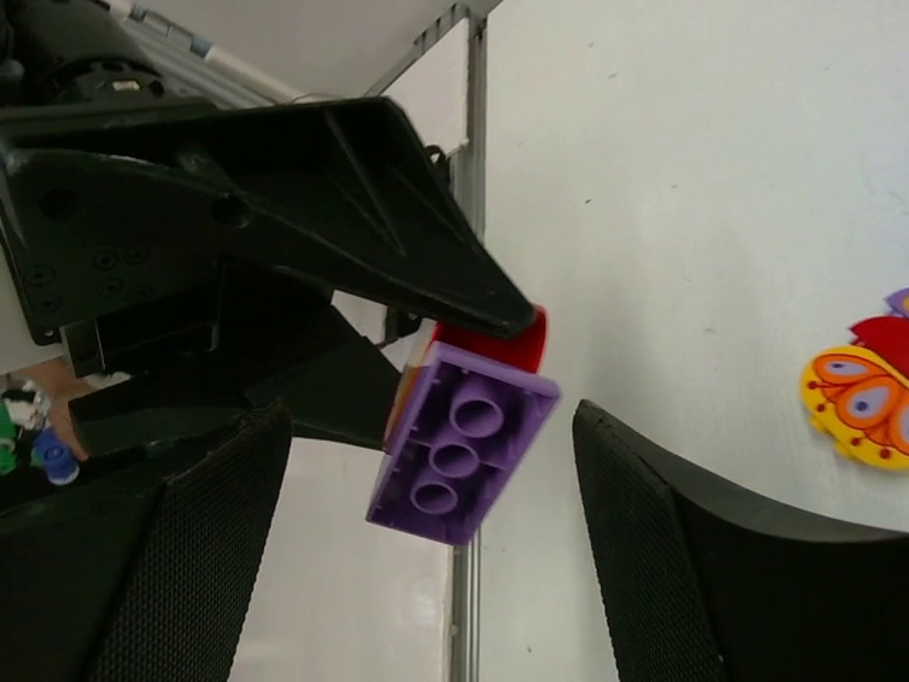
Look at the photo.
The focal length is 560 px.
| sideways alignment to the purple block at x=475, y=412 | Right: 1.2 centimetres |
